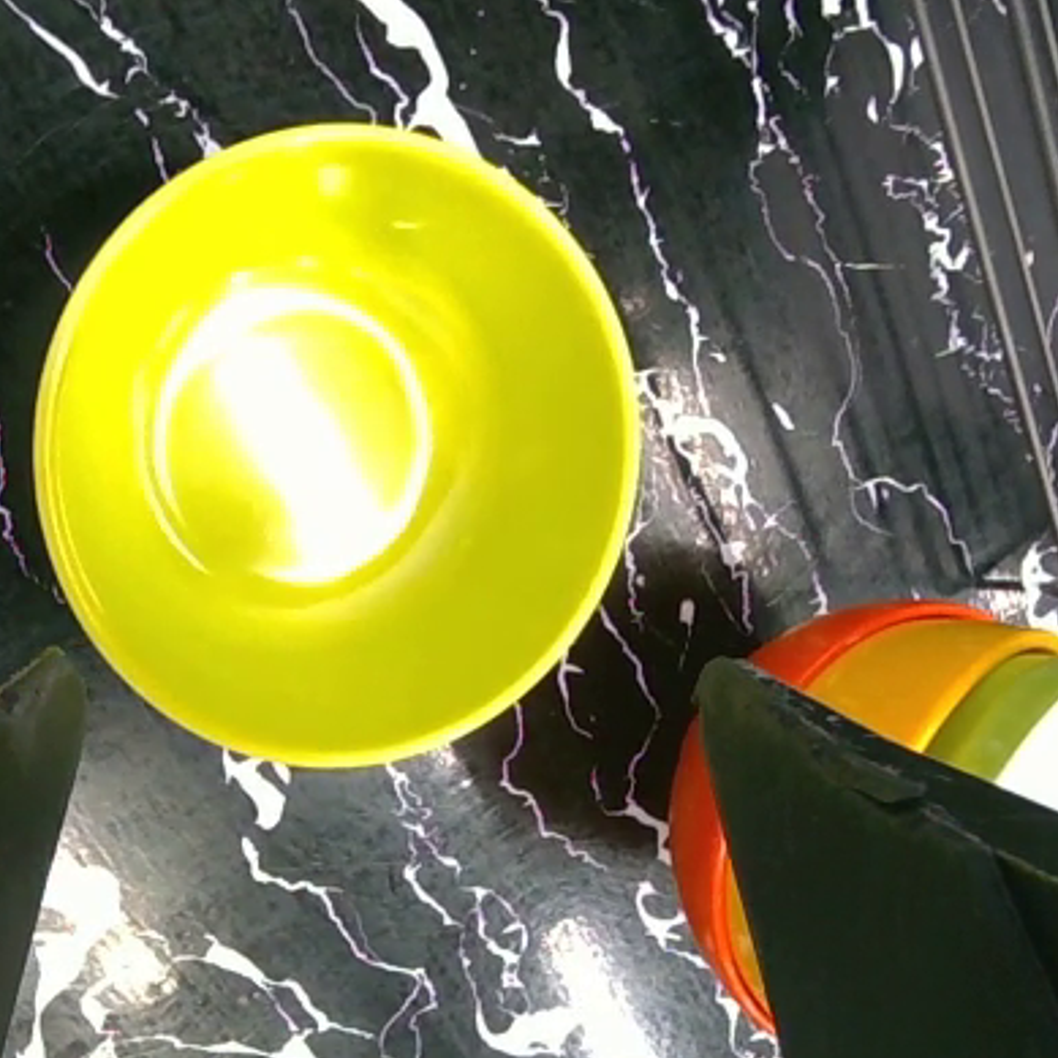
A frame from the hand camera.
the yellow bowl at pixel (x=341, y=431) width estimate (millimetres): 111
camera-to-yellow bowl at pixel (x=341, y=431) distance (millimetres): 229
